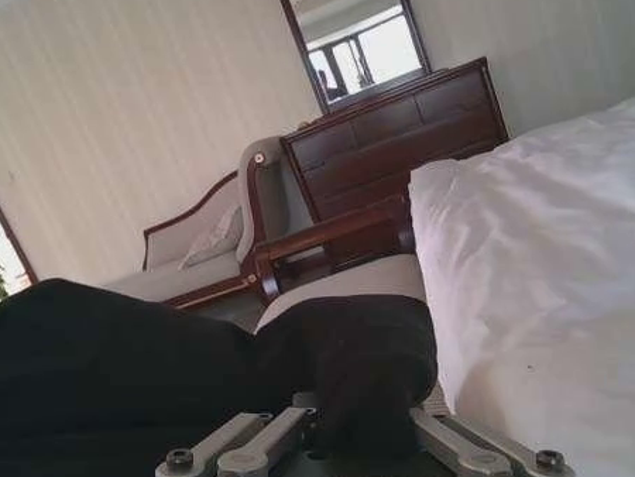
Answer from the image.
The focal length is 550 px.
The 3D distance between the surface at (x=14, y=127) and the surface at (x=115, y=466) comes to 407 centimeters.
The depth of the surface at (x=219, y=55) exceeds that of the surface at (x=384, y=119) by 49 centimeters.
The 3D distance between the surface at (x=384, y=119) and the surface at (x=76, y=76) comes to 203 centimeters.
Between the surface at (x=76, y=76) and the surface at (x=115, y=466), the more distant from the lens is the surface at (x=76, y=76).
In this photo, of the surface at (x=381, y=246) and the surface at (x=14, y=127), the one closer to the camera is the surface at (x=381, y=246).
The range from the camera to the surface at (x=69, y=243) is 387 centimeters.
